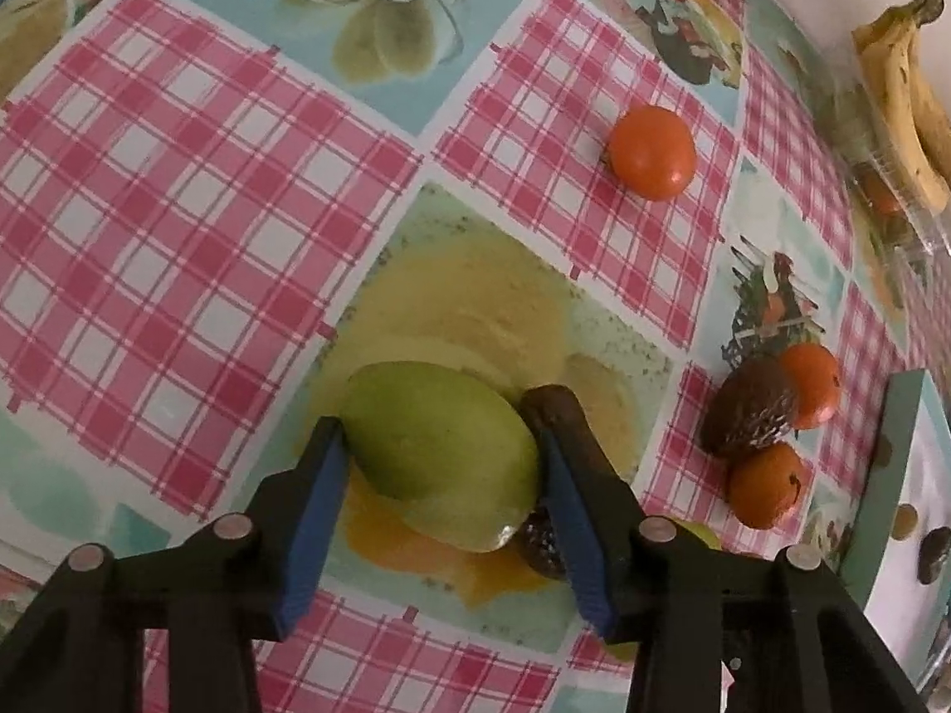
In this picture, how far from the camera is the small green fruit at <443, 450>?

I'd say 10.3 centimeters.

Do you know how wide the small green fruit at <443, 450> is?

I'd say 3.6 centimeters.

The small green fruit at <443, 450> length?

That's around 5.1 centimeters.

